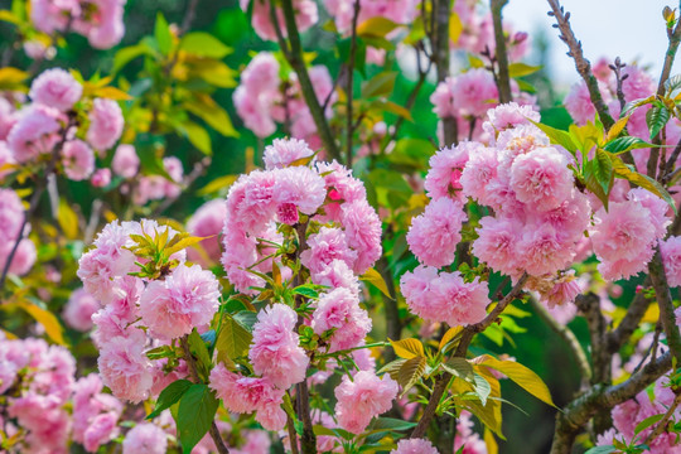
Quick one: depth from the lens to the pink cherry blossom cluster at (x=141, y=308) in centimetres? About 65.3 cm
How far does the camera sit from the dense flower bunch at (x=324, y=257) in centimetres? About 70.1 cm
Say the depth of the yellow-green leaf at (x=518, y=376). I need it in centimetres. About 69.6 cm
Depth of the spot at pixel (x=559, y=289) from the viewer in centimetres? About 68.0 cm
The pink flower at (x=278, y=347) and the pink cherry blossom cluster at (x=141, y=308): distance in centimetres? About 9.1 cm
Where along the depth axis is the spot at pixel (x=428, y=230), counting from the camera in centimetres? About 68.0 cm
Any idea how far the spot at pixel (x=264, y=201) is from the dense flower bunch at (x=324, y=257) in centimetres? About 5.7 cm
